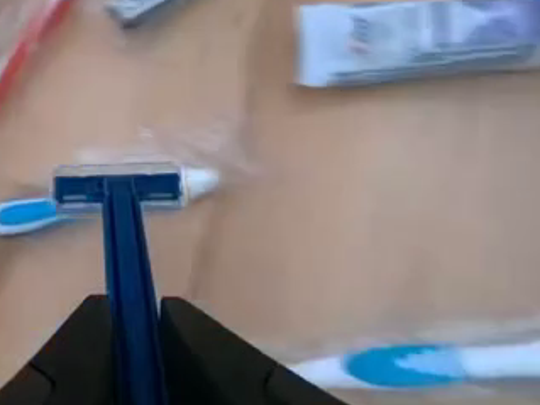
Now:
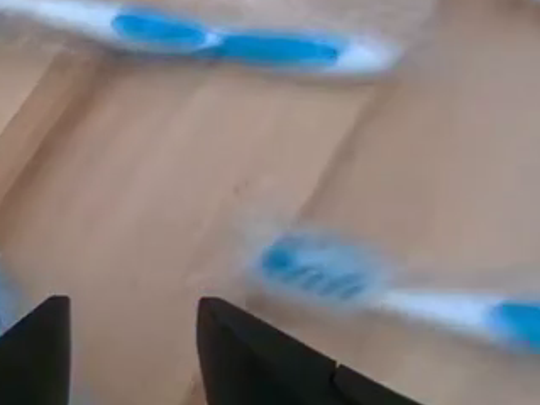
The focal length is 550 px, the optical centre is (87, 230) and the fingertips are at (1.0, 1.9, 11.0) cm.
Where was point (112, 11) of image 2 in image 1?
out of view
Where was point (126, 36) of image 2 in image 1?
[5, 225]
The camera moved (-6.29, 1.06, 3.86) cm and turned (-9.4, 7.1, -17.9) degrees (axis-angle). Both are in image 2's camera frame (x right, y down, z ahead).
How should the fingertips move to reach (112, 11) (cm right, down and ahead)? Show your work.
Same point in image 1: out of view, so can't triangulate
Estimated depth: about 17.2 cm
Right of the camera = (x - centre x) * depth / focal length = (112 - 87) * 17.2 / 550 = 0.8 cm
Down from the camera = (y - centre y) * depth / focal length = (11 - 230) * 17.2 / 550 = -6.8 cm
From the fingertips = (right, down, depth) - fingertips = (0.8, -6.8, 17.2) - (1.0, 1.9, 11.0) = (-0.2, -8.7, 6.2) cm
Between the fingers? no
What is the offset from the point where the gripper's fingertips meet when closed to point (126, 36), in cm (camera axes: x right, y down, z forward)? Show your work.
Same point in image 1: (5, 225)
Lens distortion: small
With the camera's turn undone = (5, 225) rotated by (9.4, -7.1, 17.9) degrees = (-47, 97)
Parallax in x = -47 - 126 = -173 px
Pixels from centre = -47 - 87 = -134 px
Depth = (focal length * move right - pixels from centre * move ahead) / parallax = (550 * (-6.29) - (-134) * 3.86) / (-173) = (-3459.5 - (-517.24)) / (-173) = -2942.26 / (-173) = 17.0 cm
Right of the camera = (x - centre x) * depth / focal length = (126 - 87) * 17.0 / 550 = 1.2 cm
Down from the camera = (y - centre y) * depth / focal length = (36 - 230) * 17.0 / 550 = -6.0 cm
From the fingertips = (right, down, depth) - fingertips = (1.2, -6.0, 17.0) - (1.0, 1.9, 11.0) = (0.2, -7.9, 6.0) cm
Between the fingers? no
